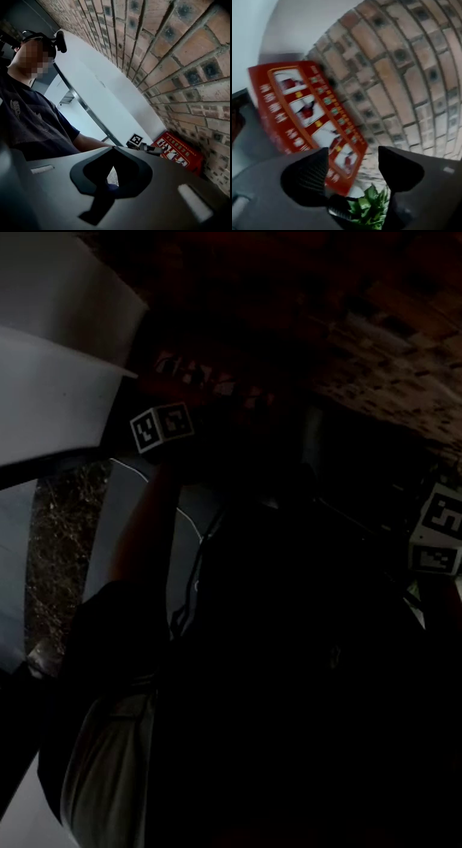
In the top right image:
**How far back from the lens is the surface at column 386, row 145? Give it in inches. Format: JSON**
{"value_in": 12.9}

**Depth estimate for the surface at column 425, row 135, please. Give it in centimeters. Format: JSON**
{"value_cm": 22.8}

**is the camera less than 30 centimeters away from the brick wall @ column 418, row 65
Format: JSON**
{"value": true}

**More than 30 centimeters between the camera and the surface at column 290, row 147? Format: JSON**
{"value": false}

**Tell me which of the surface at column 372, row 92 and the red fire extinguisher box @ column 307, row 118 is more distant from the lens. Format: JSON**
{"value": "surface at column 372, row 92"}

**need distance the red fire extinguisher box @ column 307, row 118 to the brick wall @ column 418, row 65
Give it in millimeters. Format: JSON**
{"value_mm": 303}

